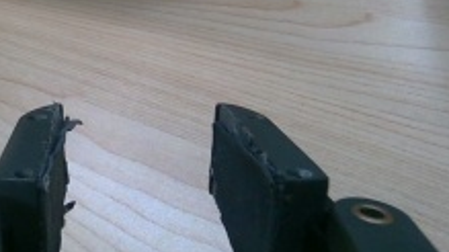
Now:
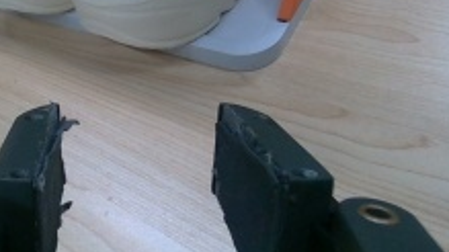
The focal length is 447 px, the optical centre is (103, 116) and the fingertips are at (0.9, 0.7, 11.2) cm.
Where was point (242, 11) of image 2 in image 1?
out of view
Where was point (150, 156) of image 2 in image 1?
[121, 61]
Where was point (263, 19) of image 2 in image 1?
out of view
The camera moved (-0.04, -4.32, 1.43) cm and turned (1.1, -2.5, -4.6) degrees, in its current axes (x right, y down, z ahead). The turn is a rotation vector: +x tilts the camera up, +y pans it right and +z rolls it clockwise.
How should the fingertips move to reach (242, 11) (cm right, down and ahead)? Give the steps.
In image 1: out of view, so can't triangulate
Estimated depth ≈ 25.1 cm
Right of the camera = (x − centre x) × depth / focal length = (242 − 103) × 25.1 / 447 = 7.8 cm
Down from the camera = (y − centre y) × depth / focal length = (11 − 116) × 25.1 / 447 = -5.9 cm
Offset = (right, down, depth) − fingertips = (7.8, -5.9, 25.1) − (0.9, 0.7, 11.2) = (6.9, -6.6, 13.9) cm
If I closed now, would that point be between the fingertips? no
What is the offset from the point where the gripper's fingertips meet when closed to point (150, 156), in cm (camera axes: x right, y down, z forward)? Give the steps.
In image 1: (121, 61)
Lens distortion: small
Corrected for the turn = (121, 61) rotated by (-1.1, 2.5, 4.6) degrees = (145, 72)
Shift in y = 72 − 156 = -84 px
Pixels from centre = 72 − 116 = -44 px
Depth = (focal length × move down − pixels from centre × move ahead) / shift = (447 × (-4.32) − (-44) × 1.43) / (-84) = (-1931.04 − (-62.92)) / (-84) = -1868.12 / (-84) = 22.2 cm
Right of the camera = (x − centre x) × depth / focal length = (150 − 103) × 22.2 / 447 = 2.3 cm
Down from the camera = (y − centre y) × depth / focal length = (156 − 116) × 22.2 / 447 = 2.0 cm
Offset = (right, down, depth) − fingertips = (2.3, 2.0, 22.2) − (0.9, 0.7, 11.2) = (1.4, 1.3, 11.0) cm
If I closed now, would that point be between the fingertips? no
